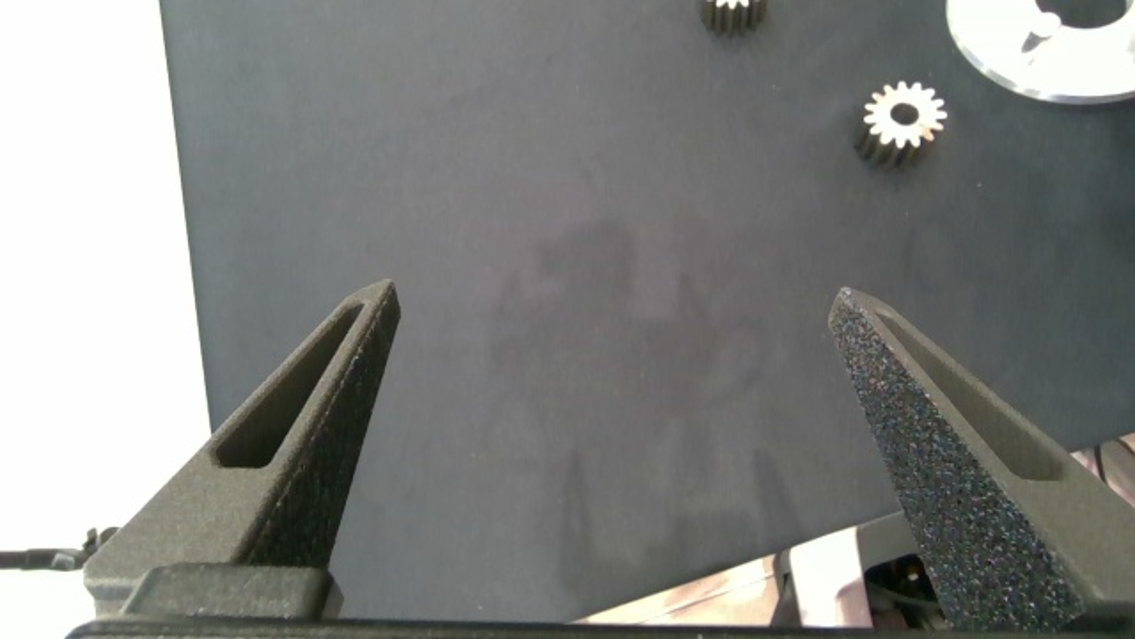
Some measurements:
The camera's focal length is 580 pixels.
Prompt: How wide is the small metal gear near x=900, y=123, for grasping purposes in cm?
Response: 3.5 cm

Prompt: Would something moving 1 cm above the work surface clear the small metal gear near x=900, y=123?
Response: No

